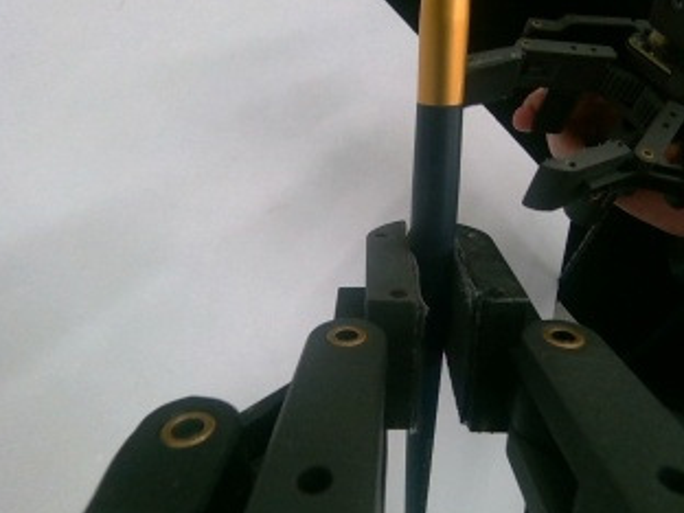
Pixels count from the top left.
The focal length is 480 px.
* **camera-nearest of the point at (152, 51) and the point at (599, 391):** point at (599, 391)
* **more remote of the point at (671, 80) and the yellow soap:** yellow soap not visible
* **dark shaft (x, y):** (435, 180)
